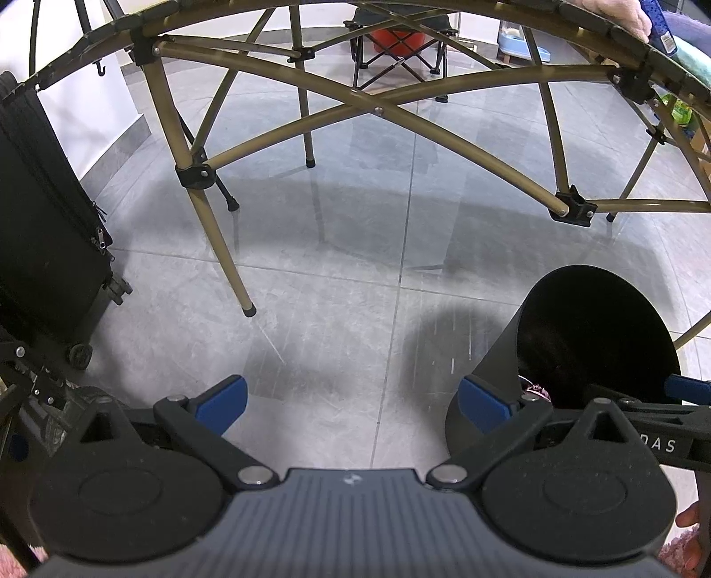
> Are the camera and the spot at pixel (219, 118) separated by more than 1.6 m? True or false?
False
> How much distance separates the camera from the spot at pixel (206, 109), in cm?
103
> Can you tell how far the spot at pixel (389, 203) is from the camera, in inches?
28
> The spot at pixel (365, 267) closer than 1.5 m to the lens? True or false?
True
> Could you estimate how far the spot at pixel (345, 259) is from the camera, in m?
0.63
